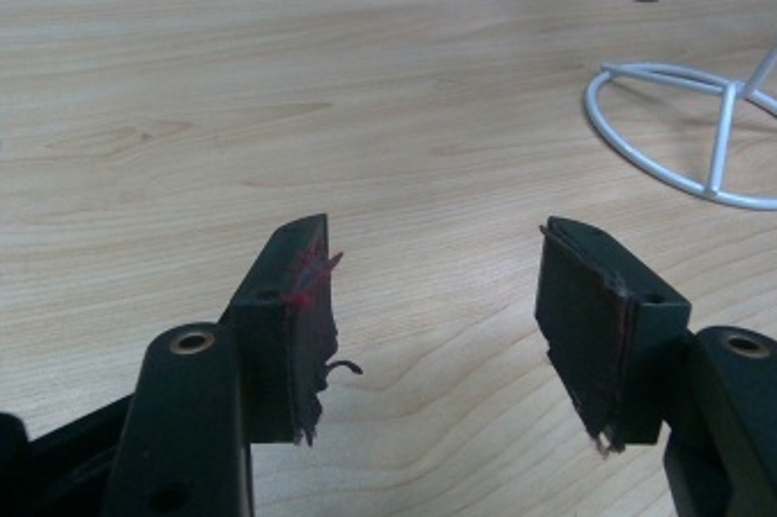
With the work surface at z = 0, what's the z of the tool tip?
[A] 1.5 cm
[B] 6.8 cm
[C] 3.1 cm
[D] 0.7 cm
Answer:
[B] 6.8 cm
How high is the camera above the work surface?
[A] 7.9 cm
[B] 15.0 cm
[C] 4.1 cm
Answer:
[B] 15.0 cm
